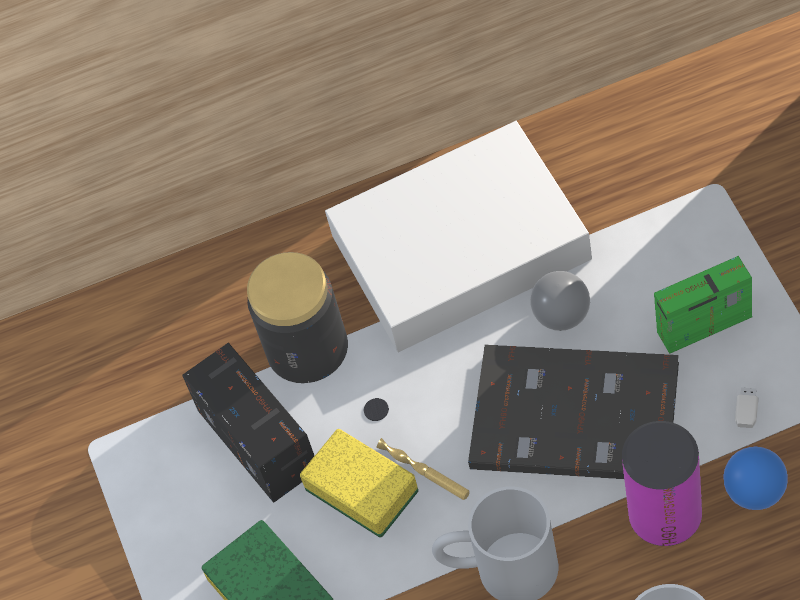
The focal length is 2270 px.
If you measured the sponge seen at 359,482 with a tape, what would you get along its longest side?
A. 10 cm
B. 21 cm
A. 10 cm
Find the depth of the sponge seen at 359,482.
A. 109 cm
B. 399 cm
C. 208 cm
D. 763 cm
C. 208 cm
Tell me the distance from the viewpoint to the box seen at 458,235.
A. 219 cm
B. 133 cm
A. 219 cm
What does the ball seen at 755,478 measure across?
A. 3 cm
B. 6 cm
B. 6 cm
